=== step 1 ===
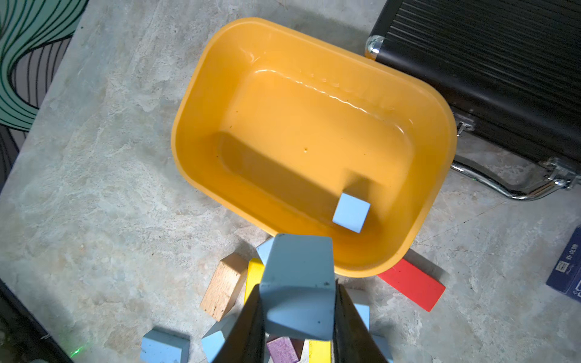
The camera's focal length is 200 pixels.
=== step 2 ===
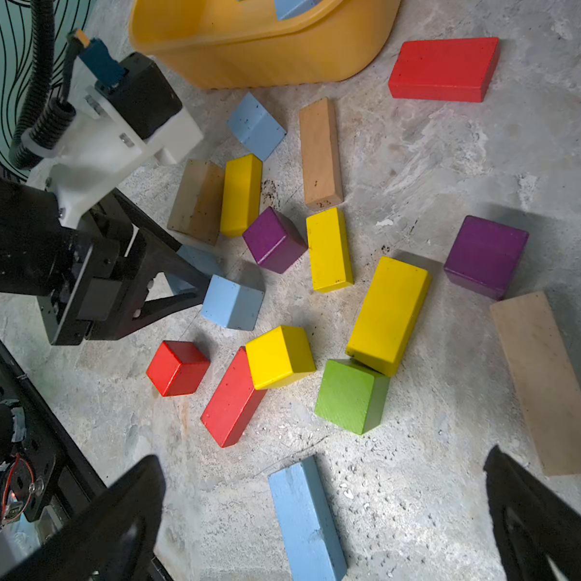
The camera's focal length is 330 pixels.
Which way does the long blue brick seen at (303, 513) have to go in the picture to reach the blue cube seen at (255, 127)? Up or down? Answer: up
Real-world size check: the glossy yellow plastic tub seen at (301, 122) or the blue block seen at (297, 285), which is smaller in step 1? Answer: the blue block
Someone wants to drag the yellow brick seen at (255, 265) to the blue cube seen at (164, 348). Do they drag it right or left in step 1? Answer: left
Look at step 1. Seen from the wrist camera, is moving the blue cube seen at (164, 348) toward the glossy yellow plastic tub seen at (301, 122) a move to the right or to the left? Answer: right
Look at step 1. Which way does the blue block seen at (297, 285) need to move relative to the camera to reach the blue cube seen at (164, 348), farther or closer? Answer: farther
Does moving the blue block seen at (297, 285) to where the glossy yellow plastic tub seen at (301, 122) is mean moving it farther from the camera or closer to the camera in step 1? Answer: farther
